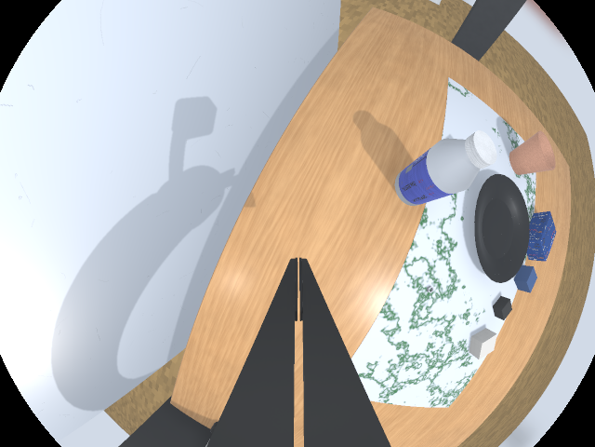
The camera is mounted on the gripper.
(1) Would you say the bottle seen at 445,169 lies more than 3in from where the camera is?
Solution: yep
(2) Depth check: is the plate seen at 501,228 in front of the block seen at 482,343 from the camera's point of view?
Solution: nope
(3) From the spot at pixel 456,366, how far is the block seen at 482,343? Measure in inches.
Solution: 3.0
